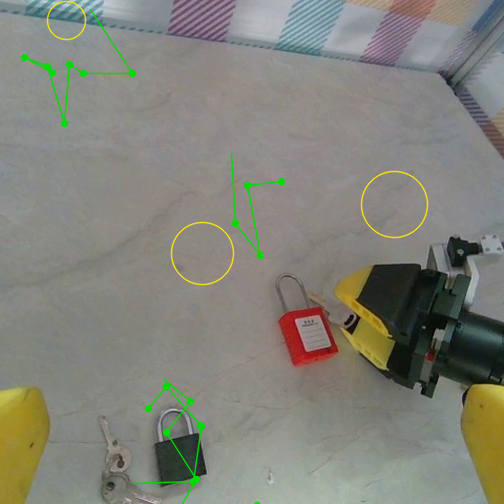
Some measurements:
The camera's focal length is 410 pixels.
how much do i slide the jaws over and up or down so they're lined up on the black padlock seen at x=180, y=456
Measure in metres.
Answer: left: 0.050 meters; down: 0.179 meters
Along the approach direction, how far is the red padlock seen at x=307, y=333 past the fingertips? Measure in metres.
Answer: 0.227 meters
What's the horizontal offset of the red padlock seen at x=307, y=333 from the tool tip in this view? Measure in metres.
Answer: right: 0.049 meters
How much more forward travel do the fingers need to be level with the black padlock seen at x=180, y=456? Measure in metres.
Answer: 0.126 meters
